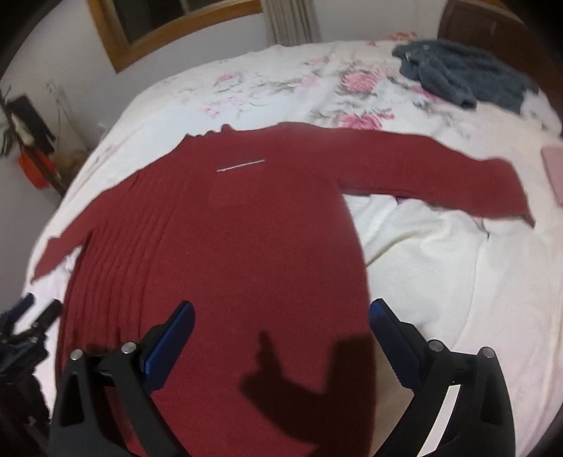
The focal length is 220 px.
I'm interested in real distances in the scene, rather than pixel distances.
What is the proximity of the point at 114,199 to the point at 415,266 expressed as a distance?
543 millimetres

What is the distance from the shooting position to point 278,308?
0.19 m

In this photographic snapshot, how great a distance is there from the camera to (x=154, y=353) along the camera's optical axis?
6.4cm

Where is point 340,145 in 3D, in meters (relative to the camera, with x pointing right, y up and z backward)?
(0.092, 0.147, -0.305)

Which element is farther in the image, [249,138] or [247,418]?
[249,138]

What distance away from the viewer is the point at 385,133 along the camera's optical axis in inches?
11.78

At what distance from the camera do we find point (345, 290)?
183mm

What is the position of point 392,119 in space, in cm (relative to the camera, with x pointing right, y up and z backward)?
(21.0, 22.9, -32.5)

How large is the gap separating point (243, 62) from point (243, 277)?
1081 millimetres

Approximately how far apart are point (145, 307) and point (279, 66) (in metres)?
0.87

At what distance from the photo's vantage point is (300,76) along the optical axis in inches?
21.67

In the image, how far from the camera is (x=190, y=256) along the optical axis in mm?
238

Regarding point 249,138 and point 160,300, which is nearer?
point 160,300

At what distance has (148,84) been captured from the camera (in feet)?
4.17

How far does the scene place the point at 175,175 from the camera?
0.36 metres

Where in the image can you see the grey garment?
(461,79)

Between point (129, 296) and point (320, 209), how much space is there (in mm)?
260

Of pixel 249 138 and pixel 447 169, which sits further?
pixel 249 138
